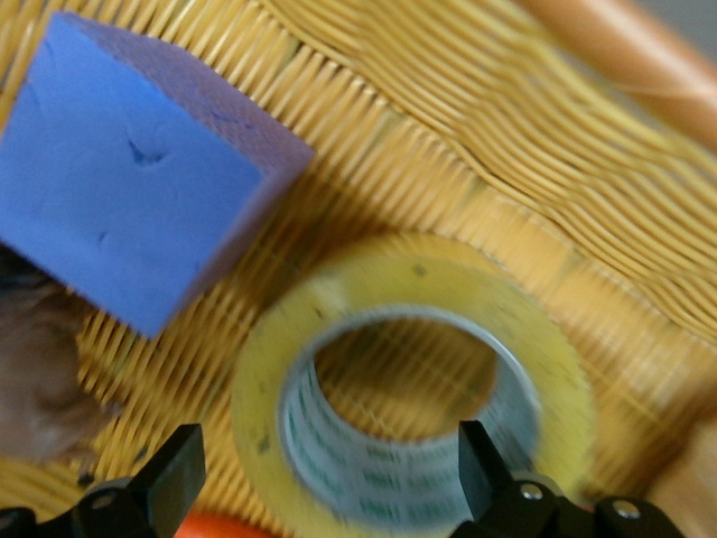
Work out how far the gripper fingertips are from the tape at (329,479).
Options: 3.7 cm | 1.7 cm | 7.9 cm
1.7 cm
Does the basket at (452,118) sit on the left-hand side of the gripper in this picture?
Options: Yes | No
No
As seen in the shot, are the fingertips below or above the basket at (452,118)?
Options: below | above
below
